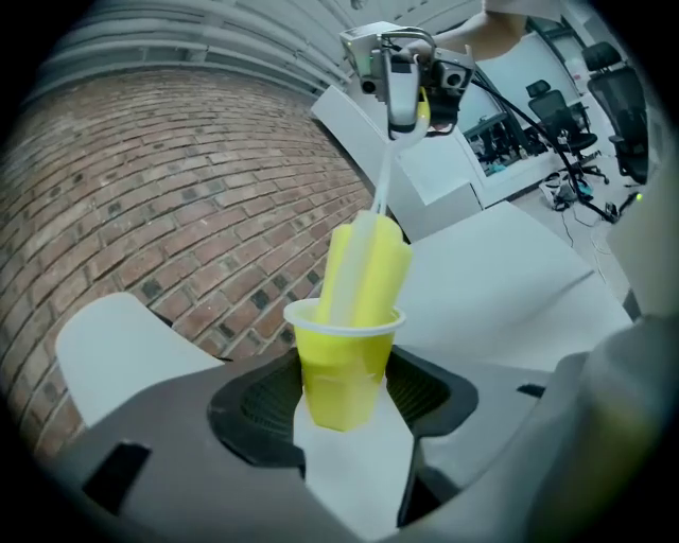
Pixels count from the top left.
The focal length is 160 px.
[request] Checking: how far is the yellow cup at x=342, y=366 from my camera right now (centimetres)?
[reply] approximately 6.7 cm
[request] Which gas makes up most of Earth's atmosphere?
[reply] Nitrogen
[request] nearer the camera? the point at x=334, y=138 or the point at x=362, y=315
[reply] the point at x=362, y=315
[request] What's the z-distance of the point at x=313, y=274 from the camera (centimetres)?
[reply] approximately 53.3 cm
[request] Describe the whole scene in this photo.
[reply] A gripper with dark jaws holds a yellow cup with a white rim, while another robotic gripper above holds a brush with a yellow and white head that reaches into the cup. A brick wall fills the left side, with white surfaces nearby. Black office chairs and some equipment stand in the background on the right.
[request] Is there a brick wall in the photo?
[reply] Yes, there is a brick wall.
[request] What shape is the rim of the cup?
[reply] Round, like a ring
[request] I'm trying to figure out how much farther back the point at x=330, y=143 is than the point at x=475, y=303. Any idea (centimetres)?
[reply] approximately 81.5 cm
